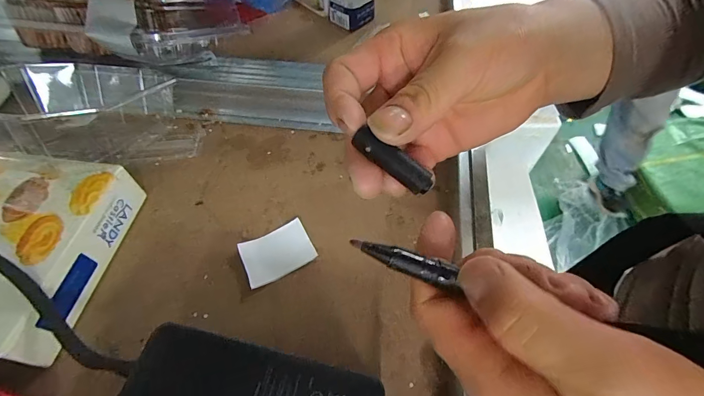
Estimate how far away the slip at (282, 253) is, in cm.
26.7
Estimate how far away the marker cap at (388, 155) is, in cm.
15.7
